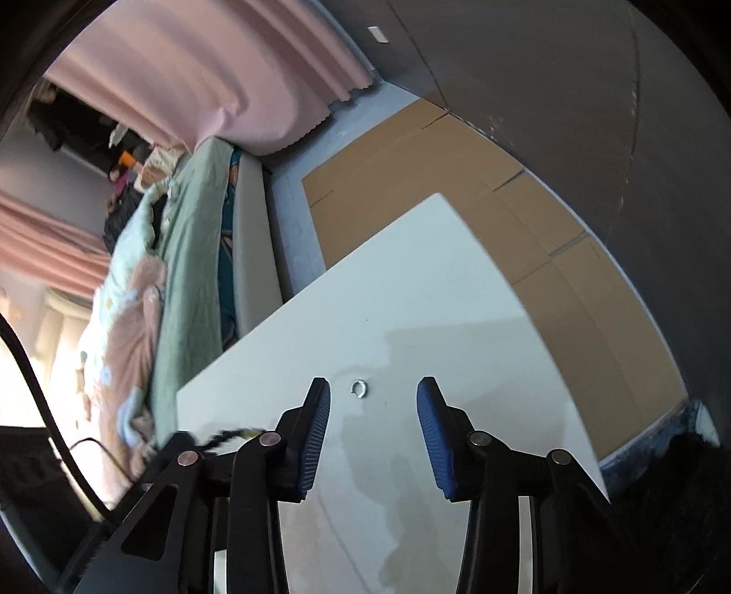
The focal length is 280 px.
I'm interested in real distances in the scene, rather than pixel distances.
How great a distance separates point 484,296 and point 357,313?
0.301ft

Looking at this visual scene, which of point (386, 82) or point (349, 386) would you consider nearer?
point (349, 386)

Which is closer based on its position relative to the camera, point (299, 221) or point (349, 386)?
point (349, 386)

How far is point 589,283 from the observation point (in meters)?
0.460

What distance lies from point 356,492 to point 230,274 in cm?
64.7

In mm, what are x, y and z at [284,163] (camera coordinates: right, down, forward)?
(-453, -800, 1295)

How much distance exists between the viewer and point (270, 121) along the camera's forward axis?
1.028m

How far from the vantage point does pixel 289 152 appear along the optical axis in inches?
51.74

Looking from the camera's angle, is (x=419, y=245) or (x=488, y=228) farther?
(x=488, y=228)

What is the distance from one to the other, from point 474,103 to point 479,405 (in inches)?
32.46

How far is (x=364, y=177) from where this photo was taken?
921 mm

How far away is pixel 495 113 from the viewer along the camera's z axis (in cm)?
53.9

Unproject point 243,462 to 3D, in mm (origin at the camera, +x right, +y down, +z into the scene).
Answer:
(-36, 42, 66)

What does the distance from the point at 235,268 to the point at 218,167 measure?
494mm

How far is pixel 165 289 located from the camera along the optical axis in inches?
20.30

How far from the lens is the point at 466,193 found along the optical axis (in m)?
0.685

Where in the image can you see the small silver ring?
[358,387]

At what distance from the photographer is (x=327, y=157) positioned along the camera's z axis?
109.8cm
